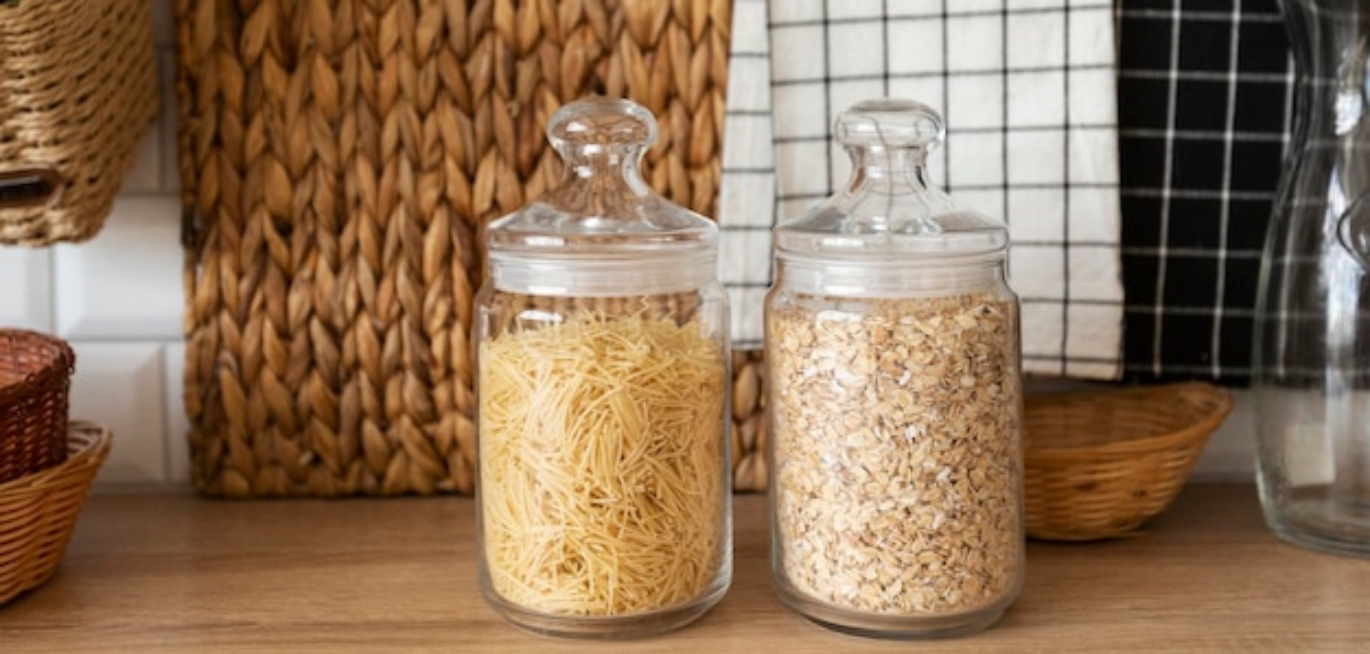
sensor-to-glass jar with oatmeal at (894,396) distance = 34 inches
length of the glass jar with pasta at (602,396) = 9 inches
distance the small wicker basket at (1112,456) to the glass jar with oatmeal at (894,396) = 8 inches
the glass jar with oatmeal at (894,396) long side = 9 inches
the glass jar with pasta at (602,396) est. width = 4 inches
